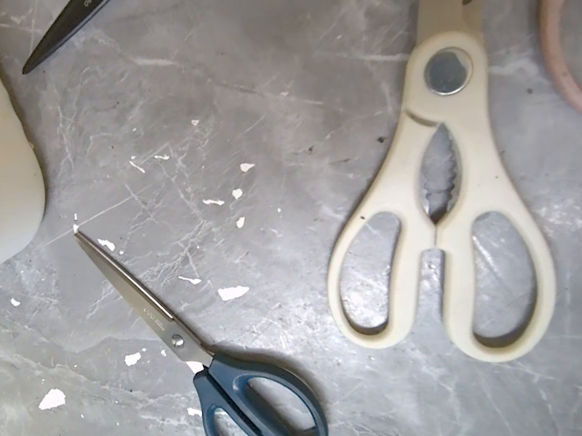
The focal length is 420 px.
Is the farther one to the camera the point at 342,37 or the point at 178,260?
the point at 178,260

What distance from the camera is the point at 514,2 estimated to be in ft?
0.56

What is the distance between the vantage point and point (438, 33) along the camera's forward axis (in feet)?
0.57

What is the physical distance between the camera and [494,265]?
196 mm

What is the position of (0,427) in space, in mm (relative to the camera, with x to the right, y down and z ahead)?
(-213, 145, 265)

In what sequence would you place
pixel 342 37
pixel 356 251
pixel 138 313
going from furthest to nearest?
pixel 138 313 → pixel 356 251 → pixel 342 37

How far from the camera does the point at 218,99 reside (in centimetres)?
19.0

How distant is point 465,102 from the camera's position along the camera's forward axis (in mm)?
178

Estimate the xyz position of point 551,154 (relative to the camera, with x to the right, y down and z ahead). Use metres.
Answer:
(0.093, -0.022, 0.183)

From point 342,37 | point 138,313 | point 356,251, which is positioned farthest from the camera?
point 138,313

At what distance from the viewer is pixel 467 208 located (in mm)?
190

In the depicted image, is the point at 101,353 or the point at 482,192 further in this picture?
the point at 101,353

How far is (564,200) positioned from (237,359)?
0.15m

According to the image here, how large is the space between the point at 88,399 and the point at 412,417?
0.617 ft

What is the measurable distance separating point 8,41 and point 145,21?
80mm

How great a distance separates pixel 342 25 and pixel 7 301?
0.24m

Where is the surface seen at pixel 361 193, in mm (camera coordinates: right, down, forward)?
(28, -10, 195)

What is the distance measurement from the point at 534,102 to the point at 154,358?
208mm

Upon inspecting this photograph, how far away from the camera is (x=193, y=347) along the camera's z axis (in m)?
0.22

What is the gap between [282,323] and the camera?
8.46 inches

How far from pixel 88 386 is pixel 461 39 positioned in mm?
258

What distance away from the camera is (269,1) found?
0.18 m

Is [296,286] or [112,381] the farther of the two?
[112,381]
